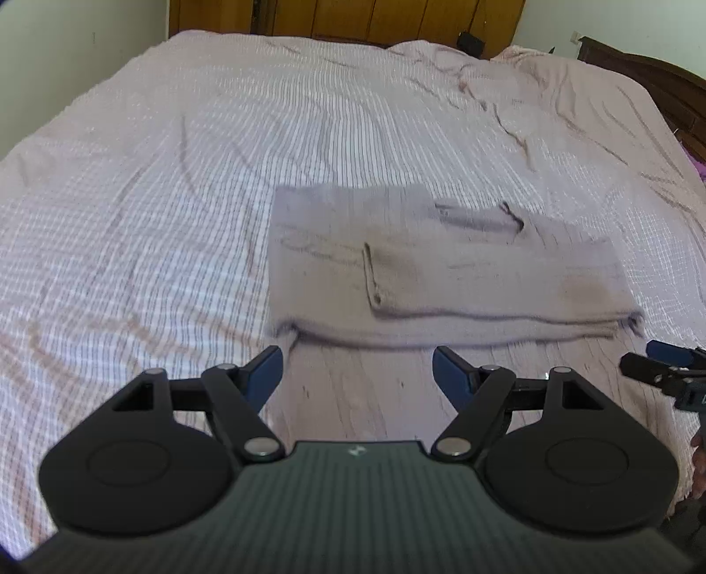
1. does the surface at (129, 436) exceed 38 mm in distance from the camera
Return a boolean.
true
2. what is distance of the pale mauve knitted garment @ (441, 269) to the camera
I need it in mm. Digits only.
319
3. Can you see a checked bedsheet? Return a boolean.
true
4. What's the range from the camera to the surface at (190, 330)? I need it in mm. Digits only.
239
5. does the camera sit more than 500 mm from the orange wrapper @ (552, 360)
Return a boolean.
not visible
